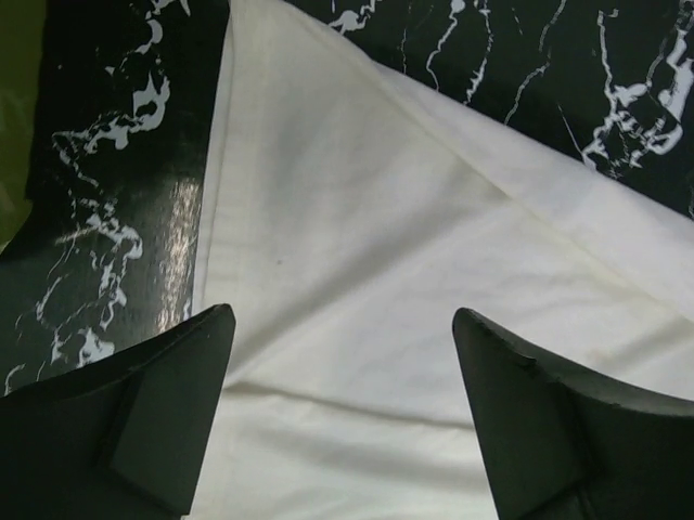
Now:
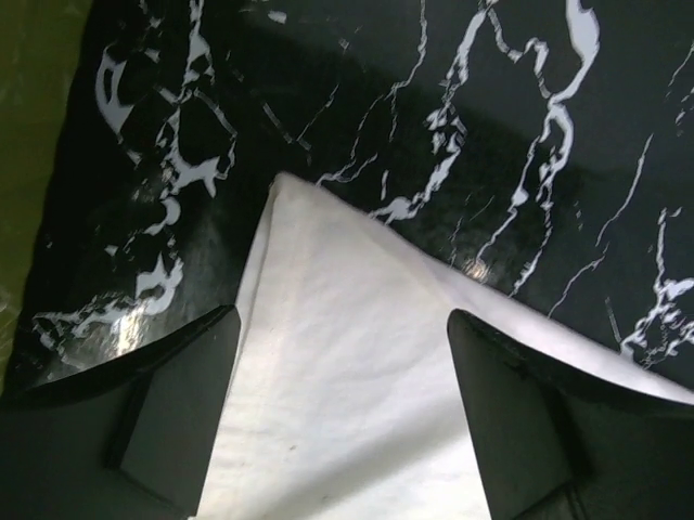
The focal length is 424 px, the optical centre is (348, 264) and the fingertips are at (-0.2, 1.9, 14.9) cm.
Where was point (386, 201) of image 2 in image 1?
[337, 13]
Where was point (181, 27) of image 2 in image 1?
out of view
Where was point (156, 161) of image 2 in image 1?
out of view
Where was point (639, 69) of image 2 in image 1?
out of view
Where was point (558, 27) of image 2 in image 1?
out of view
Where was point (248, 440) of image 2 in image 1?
[238, 254]
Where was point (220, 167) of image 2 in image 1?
out of view
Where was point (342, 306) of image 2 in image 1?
[307, 114]
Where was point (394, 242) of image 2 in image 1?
[350, 52]
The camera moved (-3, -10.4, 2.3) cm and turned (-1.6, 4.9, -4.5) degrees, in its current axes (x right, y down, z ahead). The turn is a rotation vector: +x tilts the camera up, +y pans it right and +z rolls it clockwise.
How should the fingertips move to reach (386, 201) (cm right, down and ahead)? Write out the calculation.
Same point in image 1: (337, 13)
Lens distortion: small
Corrected for the turn = (337, 13) rotated by (1.6, -4.9, 4.5) degrees = (321, -6)
Disparity in y = -6 - 201 = -207 px
Pixels from centre = -6 - 264 = -270 px
Depth = (focal length · move down - pixels from centre · move ahead) / disparity = (424 · (-10.4) - (-270) · 2.3) / (-207) = (-4409.6 - (-621)) / (-207) = -3788.6 / (-207) = 18.3 cm
Right of the camera = (x - centre x) · depth / focal length = (386 - 348) · 18.3 / 424 = 1.6 cm
Down from the camera = (y - centre y) · depth / focal length = (201 - 264) · 18.3 / 424 = -2.7 cm
Offset = (right, down, depth) - fingertips = (1.6, -2.7, 18.3) - (-0.2, 1.9, 14.9) = (1.8, -4.6, 3.4) cm
Between the fingers? no
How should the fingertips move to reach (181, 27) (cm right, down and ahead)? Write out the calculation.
Same point in image 1: out of view, so can't triangulate
Estimated depth ≈ 14.6 cm
Right of the camera = (x - centre x) · depth / focal length = (181 - 348) · 14.6 / 424 = -5.8 cm
Down from the camera = (y - centre y) · depth / focal length = (27 - 264) · 14.6 / 424 = -8.2 cm
Offset = (right, down, depth) - fingertips = (-5.8, -8.2, 14.6) - (-0.2, 1.9, 14.9) = (-5.6, -10.1, -0.3) cm
Between the fingers? no
